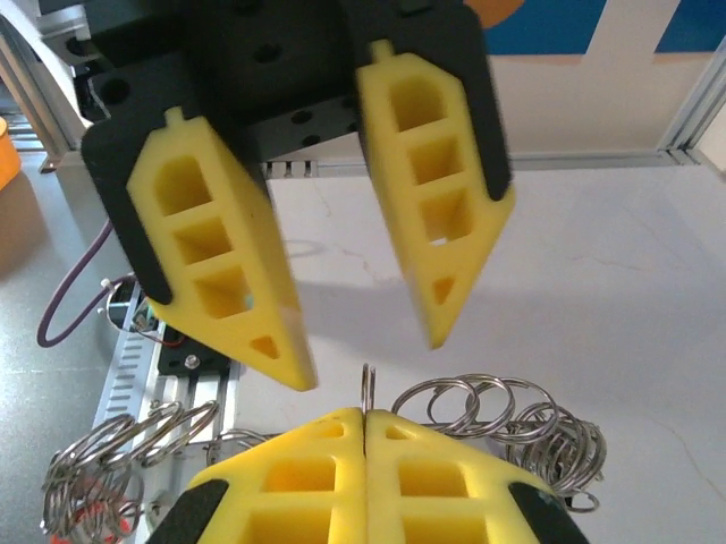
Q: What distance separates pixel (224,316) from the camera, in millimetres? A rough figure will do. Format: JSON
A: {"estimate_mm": 100}
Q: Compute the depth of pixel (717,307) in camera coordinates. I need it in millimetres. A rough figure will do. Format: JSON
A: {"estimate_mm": 515}
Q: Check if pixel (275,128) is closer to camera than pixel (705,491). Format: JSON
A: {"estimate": true}
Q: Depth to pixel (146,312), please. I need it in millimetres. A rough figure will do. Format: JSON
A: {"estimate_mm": 459}
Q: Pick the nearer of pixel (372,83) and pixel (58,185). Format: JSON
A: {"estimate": "pixel (372,83)"}
